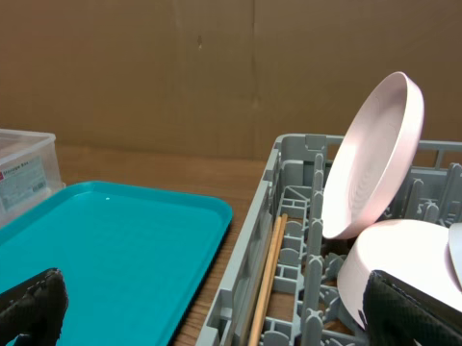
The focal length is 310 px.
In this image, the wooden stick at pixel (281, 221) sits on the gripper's right.
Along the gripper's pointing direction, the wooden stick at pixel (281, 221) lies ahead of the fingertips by 10 in.
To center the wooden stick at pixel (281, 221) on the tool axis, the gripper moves 3 in right and 6 in down.
